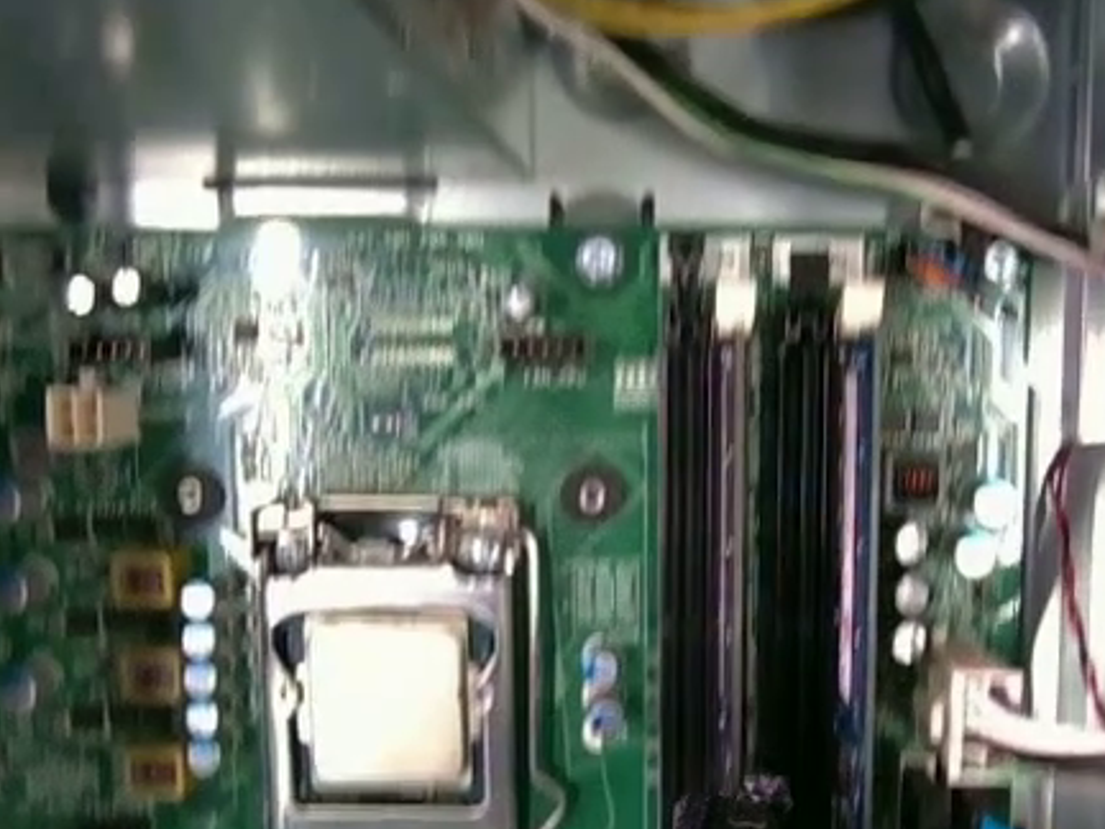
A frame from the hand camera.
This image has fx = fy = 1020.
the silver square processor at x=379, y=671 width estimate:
31 mm
